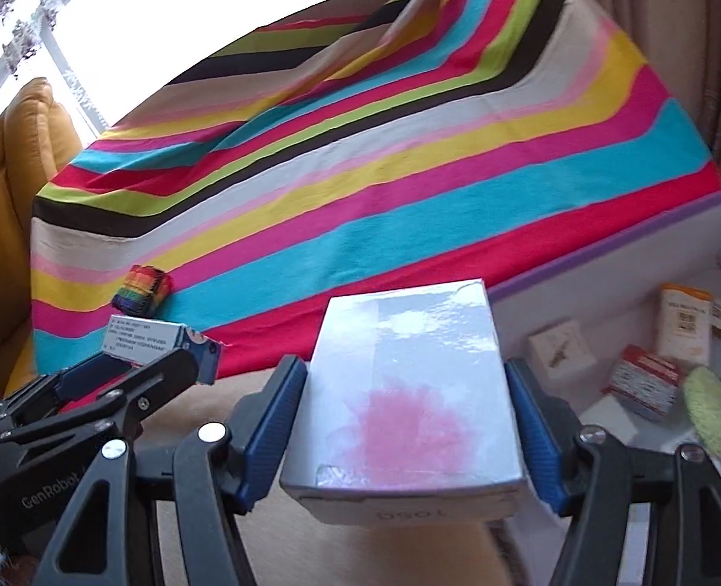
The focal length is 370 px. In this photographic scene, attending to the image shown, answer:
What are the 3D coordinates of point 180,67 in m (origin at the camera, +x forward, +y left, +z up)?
(0.597, 0.399, 0.460)

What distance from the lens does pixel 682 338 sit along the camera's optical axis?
0.199 metres

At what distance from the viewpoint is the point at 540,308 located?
22.5cm

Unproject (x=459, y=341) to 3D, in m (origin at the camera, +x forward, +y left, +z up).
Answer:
(0.110, -0.030, -0.015)

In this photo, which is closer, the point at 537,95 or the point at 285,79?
the point at 537,95

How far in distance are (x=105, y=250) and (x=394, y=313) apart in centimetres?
53.0

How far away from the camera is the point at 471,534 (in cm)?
11.9

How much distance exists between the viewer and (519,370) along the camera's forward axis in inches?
3.82

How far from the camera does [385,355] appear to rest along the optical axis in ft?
0.369

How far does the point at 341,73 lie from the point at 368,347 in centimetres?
56.0

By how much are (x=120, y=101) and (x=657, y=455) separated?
99.1 centimetres

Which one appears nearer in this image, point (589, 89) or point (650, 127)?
point (650, 127)

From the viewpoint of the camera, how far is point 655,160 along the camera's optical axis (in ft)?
0.703

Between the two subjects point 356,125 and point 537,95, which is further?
point 356,125

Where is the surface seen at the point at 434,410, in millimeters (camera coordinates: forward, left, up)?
(94, -19, -32)

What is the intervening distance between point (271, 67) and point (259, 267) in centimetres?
46.9

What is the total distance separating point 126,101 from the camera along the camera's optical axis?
64.1 cm

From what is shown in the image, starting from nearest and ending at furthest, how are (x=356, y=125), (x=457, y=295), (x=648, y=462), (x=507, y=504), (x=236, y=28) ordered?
(x=648, y=462) < (x=507, y=504) < (x=457, y=295) < (x=356, y=125) < (x=236, y=28)

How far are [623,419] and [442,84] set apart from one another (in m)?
0.437

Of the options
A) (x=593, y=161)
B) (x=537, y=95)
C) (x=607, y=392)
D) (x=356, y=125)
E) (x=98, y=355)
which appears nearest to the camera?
(x=98, y=355)

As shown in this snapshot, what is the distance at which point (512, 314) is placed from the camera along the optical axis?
0.738 ft

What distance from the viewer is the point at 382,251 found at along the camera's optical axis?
0.267 m

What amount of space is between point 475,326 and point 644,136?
286mm
